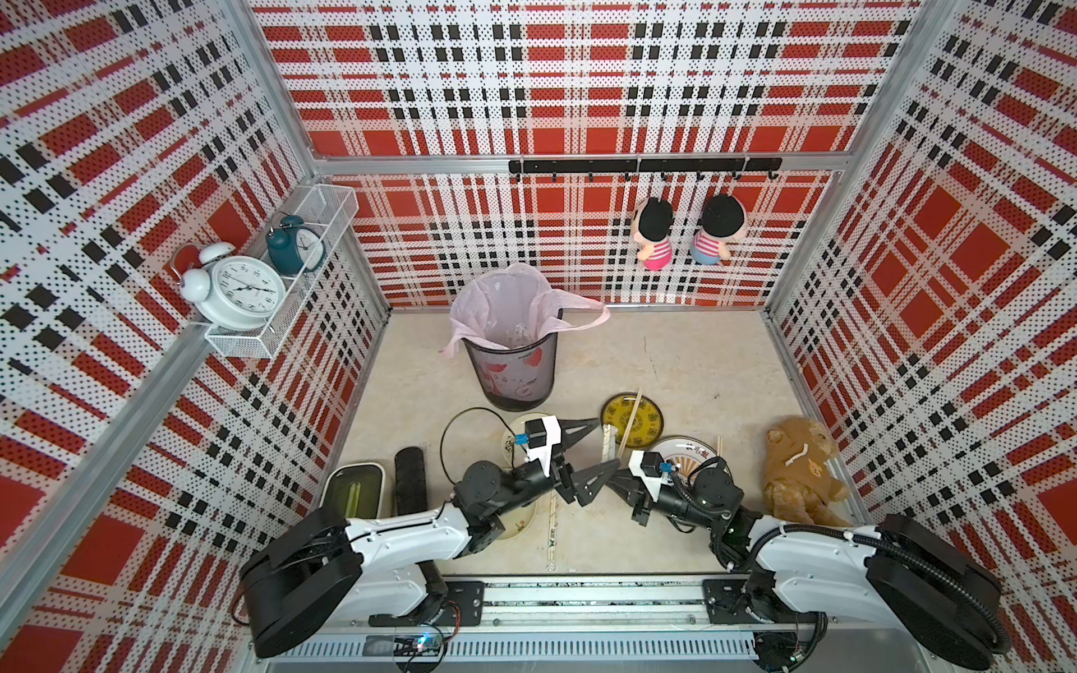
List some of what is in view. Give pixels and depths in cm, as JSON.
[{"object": "black mesh trash bin", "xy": [512, 378], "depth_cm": 88.8}, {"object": "yellow patterned plate", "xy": [647, 427], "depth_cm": 98.3}, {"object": "white plate orange sunburst", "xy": [685, 452], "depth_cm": 93.4}, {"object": "pink plastic bin liner", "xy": [515, 305], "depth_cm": 96.0}, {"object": "brown teddy bear", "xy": [799, 485], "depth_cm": 79.6}]
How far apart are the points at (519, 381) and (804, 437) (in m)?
0.609
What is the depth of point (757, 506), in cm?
86.8
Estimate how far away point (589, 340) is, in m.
1.146
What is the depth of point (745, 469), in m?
0.912
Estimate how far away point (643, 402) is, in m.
1.013
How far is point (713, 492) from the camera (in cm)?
60.8
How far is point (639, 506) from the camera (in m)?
0.713
